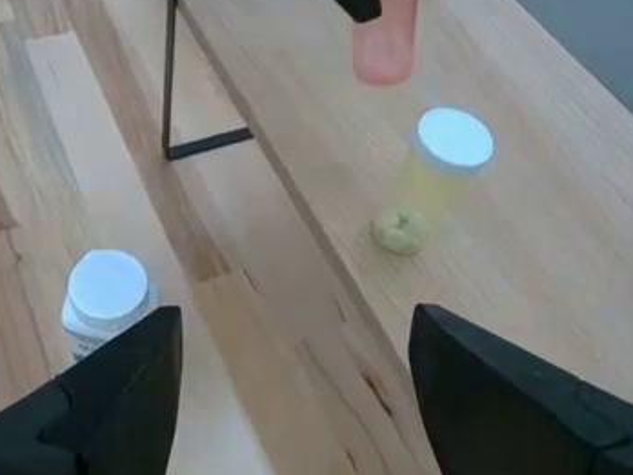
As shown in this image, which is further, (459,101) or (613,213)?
(459,101)

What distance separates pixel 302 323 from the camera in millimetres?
392

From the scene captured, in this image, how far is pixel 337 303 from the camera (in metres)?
0.407

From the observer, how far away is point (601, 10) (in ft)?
7.276

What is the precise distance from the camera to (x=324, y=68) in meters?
0.311

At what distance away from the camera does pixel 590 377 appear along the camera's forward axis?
0.242 metres

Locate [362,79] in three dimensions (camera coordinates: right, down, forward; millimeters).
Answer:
(17, -60, 226)

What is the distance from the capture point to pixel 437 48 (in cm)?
33.9

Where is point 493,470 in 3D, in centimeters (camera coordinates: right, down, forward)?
(2.3, 3.1, 8.1)

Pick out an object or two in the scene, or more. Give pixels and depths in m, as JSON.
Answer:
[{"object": "shelf", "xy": [528, 212], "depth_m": 0.284}, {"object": "white bottle", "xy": [102, 304], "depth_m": 0.280}, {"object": "yellow bottle", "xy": [442, 168], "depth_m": 0.211}, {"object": "small pinkish medicine bottle", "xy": [384, 33], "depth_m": 0.210}]

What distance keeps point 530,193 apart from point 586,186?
0.032m

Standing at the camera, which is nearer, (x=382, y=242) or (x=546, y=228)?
(x=382, y=242)

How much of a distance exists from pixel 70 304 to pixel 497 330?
0.206 m

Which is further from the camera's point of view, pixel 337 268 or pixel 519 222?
pixel 519 222

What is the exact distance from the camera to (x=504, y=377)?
7.9 cm

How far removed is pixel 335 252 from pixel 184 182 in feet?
0.707

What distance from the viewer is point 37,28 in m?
0.490

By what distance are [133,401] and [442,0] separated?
1.141ft
